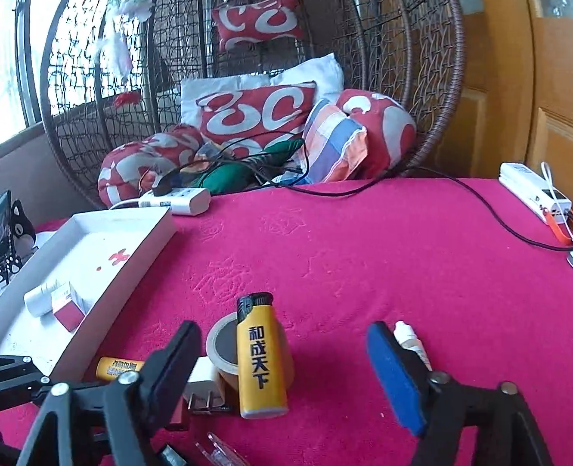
Say the depth of the spot at (351, 242). (Unit: meters) Round it. Answer in JSON.
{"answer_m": 0.29}

Tell me if the brown tape roll @ (224, 344) is beyond 0.08m from the camera. Answer in JSON.
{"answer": true}

Report the depth value at the power strip @ (181, 197). (Unit: meters) Round it. Answer in JSON.
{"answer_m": 0.38}

Which one is less deep in the scene, the spot at (400, 296) or the small white dropper bottle @ (411, 342)? Answer in JSON.
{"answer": "small white dropper bottle @ (411, 342)"}

